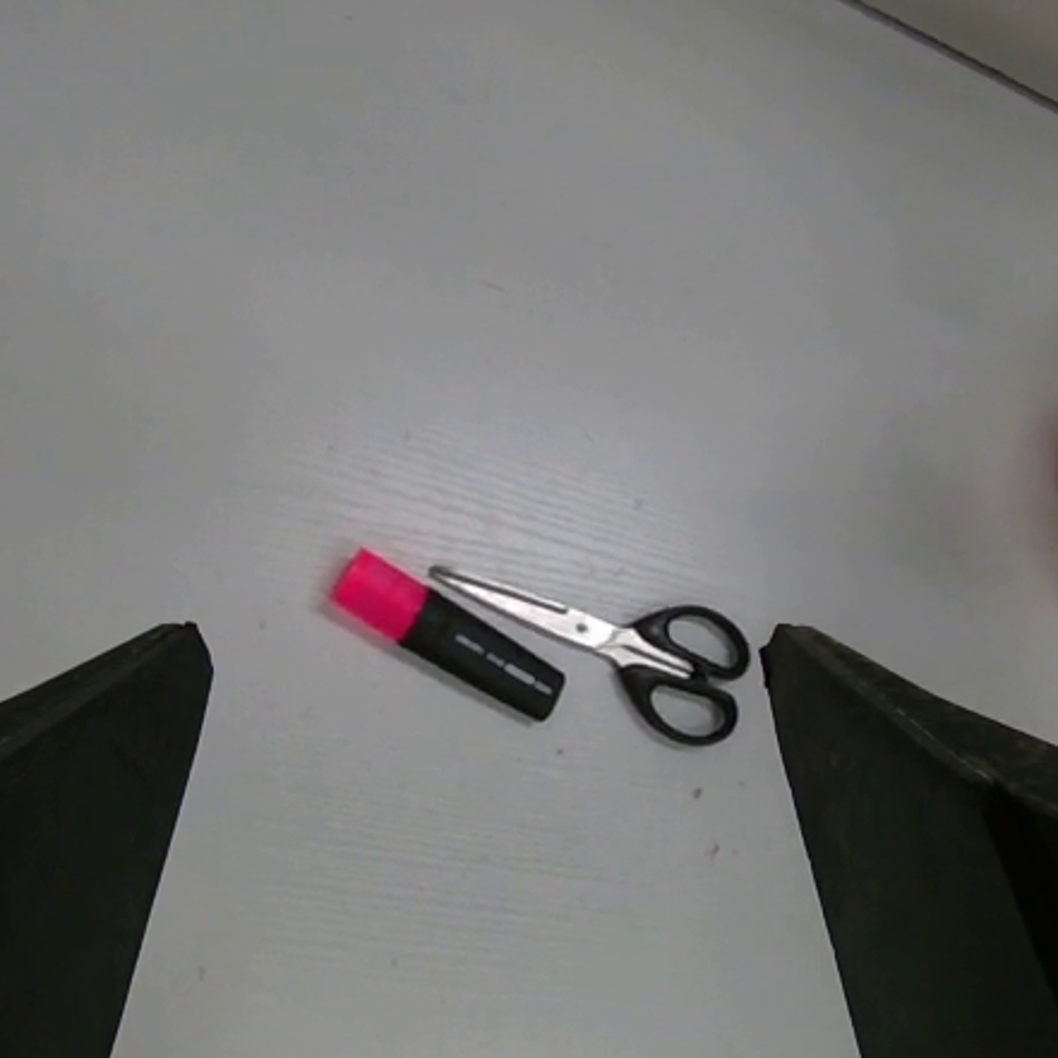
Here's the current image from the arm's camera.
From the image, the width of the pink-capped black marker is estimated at 0.025 m.
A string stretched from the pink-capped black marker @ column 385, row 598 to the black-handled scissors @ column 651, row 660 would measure 0.129 m.
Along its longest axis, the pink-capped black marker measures 0.103 m.
